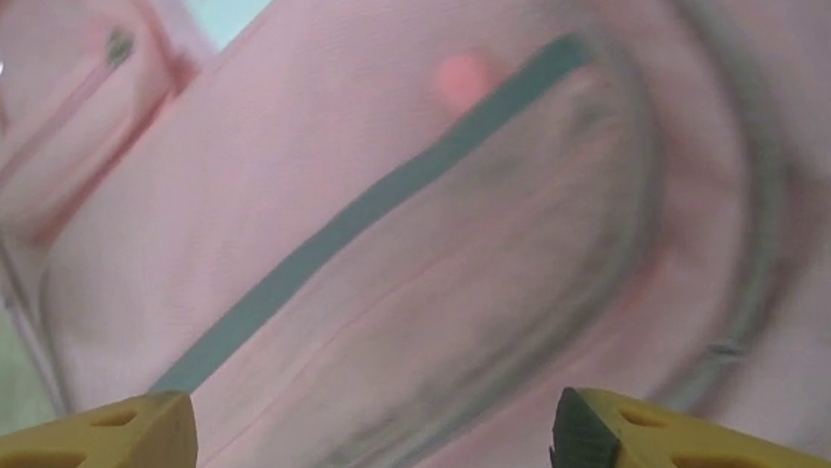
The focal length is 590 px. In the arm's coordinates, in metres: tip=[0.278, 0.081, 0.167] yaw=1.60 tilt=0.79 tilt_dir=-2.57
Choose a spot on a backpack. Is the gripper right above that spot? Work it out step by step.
Backpack: pixel (232, 132)
Spot straight below the gripper: (517, 381)
Gap right in the image ≈ -0.099 m
Gap up in the image ≈ 0.086 m
Image right, in the arm's axes = (cos(yaw), sin(yaw)) = (cos(1.60), sin(1.60)) = (-0.029, 1.000)
Image up, in the arm's axes = (-sin(yaw), cos(yaw)) = (-1.000, -0.029)
Move = gap right × image right + gap up × image up = -0.099 × (-0.029, 1.000) + 0.086 × (-1.000, -0.029) = (-0.083, -0.101) m
New position = tip + move = (0.278, 0.081) + (-0.083, -0.101) = (0.195, -0.020) m
Distance to move = √((-0.083)² + (-0.101)²) = 0.131 m
Lined up (within 0.02 m)? 0.131 ≥ 0.02, so no
